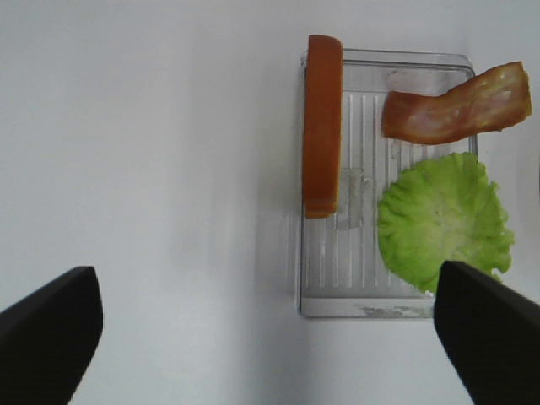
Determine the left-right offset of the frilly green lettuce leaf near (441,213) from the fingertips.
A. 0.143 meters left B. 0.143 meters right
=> B.
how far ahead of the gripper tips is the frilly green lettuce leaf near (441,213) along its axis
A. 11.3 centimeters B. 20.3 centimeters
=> B.
